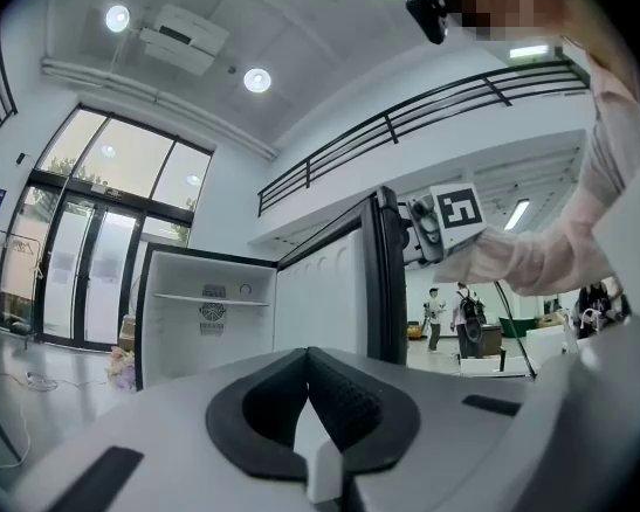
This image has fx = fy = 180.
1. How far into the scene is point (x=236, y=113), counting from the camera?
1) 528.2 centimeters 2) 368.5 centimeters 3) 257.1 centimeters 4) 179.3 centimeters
2) 368.5 centimeters
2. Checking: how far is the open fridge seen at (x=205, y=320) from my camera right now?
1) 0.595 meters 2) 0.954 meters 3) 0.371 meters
1) 0.595 meters
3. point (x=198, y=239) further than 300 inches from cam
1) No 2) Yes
1) No
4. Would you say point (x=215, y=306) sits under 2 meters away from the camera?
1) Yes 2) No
1) Yes
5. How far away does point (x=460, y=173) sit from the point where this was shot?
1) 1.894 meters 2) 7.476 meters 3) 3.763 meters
1) 1.894 meters
